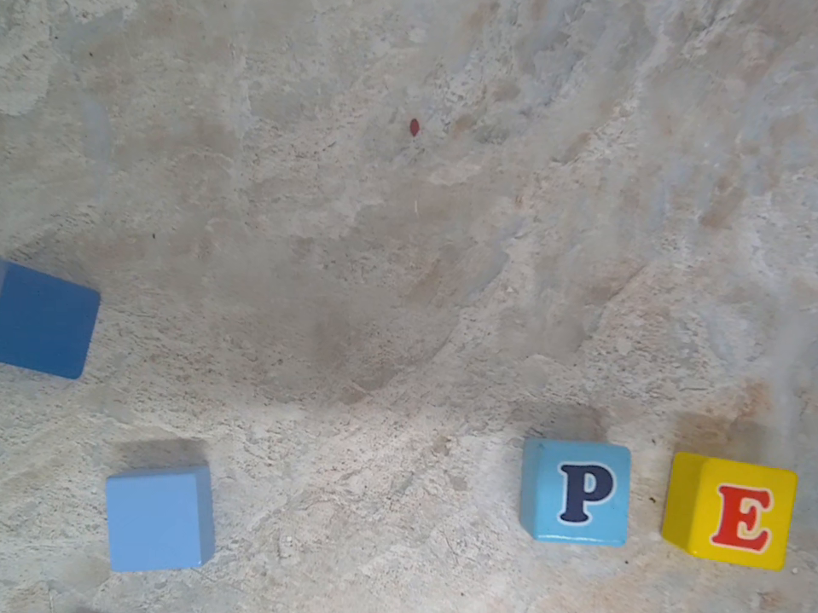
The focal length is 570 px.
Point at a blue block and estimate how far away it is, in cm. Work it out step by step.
Pixel: (39, 314)
Edges: (22, 367), (49, 275)
Size in pixels = √((49 - 22)² + (367 - 275)²) = 96 px
Actual size ≈ 2.9 cm
Depth = focal length · actual size / size in pixels = 570 · 2.9 / 96 = 17.2 cm
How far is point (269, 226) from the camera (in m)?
0.19
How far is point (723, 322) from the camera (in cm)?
18.8
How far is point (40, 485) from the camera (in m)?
0.20
